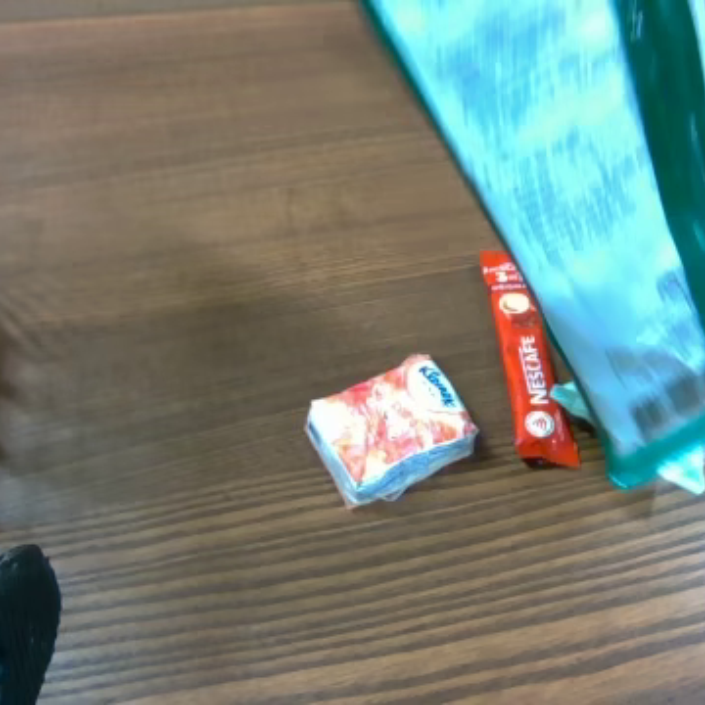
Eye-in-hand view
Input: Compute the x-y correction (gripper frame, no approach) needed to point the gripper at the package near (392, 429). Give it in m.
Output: right: 0.002 metres and down: 0.094 metres
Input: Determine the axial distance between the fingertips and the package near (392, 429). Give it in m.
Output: 0.186 metres
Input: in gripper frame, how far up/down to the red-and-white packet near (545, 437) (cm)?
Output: down: 10.8 centimetres
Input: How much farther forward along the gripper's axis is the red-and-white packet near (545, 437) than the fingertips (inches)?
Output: 7.9 inches
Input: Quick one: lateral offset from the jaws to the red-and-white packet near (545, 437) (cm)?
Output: right: 8.0 centimetres
